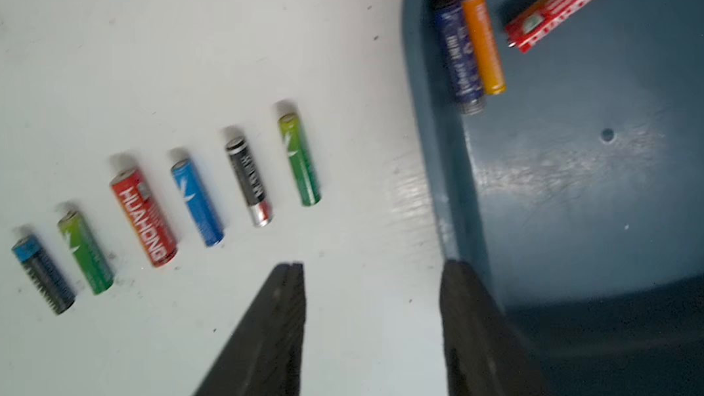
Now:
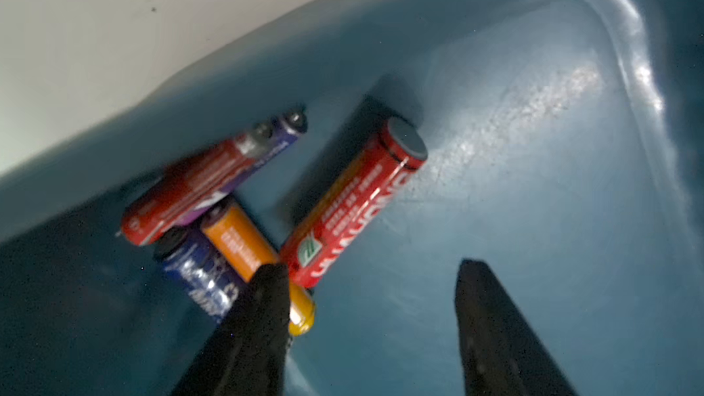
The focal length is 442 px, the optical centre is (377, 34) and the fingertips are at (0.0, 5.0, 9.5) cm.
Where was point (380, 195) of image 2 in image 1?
out of view
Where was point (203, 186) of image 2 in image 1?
out of view
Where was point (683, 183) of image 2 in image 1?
out of view
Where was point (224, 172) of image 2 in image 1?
out of view
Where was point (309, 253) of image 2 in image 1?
[532, 25]
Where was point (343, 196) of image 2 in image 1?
out of view
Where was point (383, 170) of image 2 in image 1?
out of view
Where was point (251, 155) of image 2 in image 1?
out of view
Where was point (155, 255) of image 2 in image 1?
[432, 7]
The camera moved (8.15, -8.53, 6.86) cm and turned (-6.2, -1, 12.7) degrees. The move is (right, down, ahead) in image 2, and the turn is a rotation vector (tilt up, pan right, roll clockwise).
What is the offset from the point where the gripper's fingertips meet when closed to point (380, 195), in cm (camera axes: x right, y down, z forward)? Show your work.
In image 1: out of view, so can't triangulate
Depth ≈ 11.0 cm
Right of the camera ≈ 0.1 cm
Down from the camera ≈ 3.8 cm
From the fingertips = (right, down, depth) - fingertips = (0.1, 3.8, 11.0) - (0.0, 5.0, 9.5) = (0.1, -1.2, 1.5) cm
Between the fingers? no
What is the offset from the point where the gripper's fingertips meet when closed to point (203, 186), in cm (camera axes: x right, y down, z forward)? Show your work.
In image 1: out of view, so can't triangulate
Depth ≈ 10.5 cm
Right of the camera ≈ -4.1 cm
Down from the camera ≈ 3.4 cm
From the fingertips = (right, down, depth) - fingertips = (-4.1, 3.4, 10.5) - (0.0, 5.0, 9.5) = (-4.1, -1.6, 1.0) cm
Between the fingers? no
